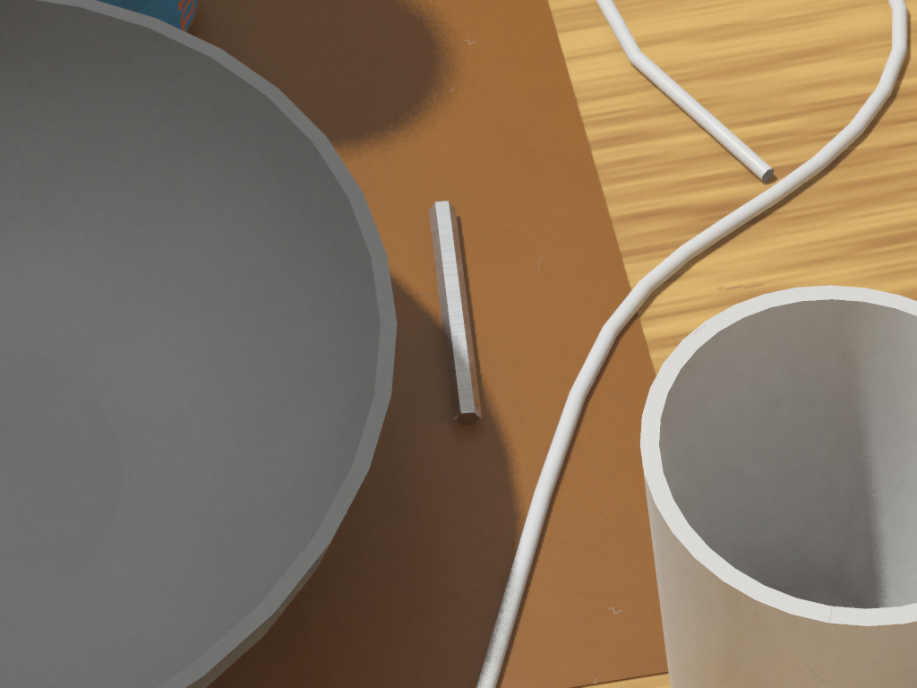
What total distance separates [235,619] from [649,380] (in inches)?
4.31

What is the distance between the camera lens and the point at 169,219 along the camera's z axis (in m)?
0.476

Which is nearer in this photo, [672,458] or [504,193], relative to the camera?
[672,458]

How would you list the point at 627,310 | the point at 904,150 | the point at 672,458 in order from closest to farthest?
1. the point at 672,458
2. the point at 627,310
3. the point at 904,150

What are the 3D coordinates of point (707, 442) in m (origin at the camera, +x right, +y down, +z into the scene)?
(0.043, 0.017, 0.400)

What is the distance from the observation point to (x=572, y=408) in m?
0.467

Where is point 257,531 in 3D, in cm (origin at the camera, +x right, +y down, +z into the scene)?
(-3.7, 3.5, 43.2)

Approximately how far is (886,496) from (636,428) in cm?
6.7

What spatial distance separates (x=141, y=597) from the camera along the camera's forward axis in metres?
0.437

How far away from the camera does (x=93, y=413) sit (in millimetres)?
465

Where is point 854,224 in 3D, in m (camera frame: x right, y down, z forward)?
(0.085, -0.026, 0.501)

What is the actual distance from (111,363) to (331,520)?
0.096m

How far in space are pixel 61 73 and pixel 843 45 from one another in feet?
0.588

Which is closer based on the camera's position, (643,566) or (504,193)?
(643,566)

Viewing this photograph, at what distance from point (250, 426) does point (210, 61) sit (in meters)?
0.073

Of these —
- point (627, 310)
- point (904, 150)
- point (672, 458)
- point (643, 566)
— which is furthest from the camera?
point (904, 150)

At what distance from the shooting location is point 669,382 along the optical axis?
0.377 metres

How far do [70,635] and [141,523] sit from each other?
27 mm

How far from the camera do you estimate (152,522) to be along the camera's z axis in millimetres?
448

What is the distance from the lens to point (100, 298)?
479 mm

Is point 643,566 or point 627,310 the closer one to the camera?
point 643,566

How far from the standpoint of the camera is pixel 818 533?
429 millimetres

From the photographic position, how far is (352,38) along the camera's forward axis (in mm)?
535
